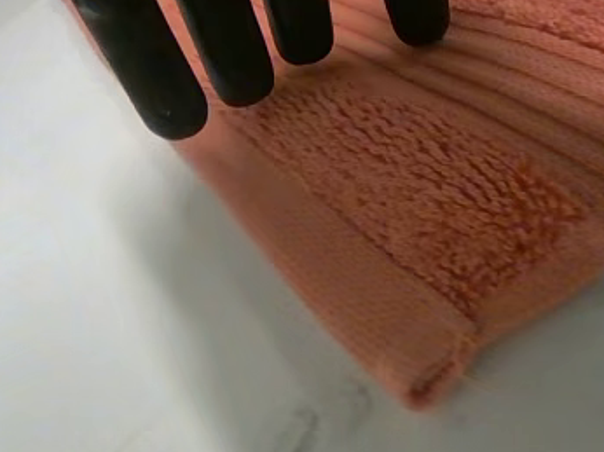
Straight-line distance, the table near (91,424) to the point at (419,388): 71 mm.
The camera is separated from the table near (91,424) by 141 mm.
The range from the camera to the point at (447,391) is 101 mm.
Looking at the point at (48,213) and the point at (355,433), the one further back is the point at (48,213).
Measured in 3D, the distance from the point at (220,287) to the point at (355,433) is 51 mm.
